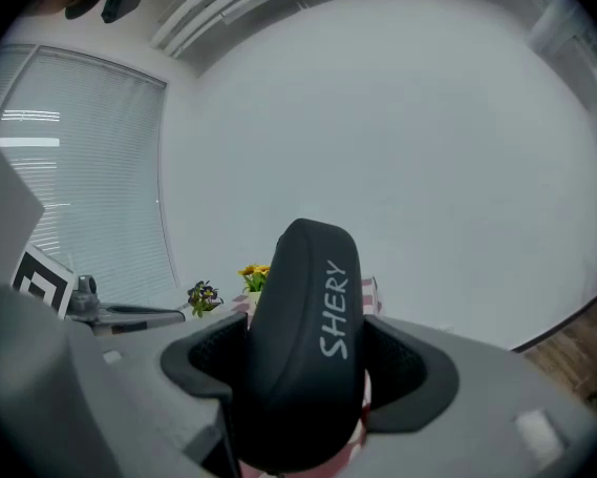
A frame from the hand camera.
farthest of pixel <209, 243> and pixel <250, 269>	Pixel <209, 243>.
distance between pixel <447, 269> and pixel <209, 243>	1304 millimetres.
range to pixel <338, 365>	66 millimetres.
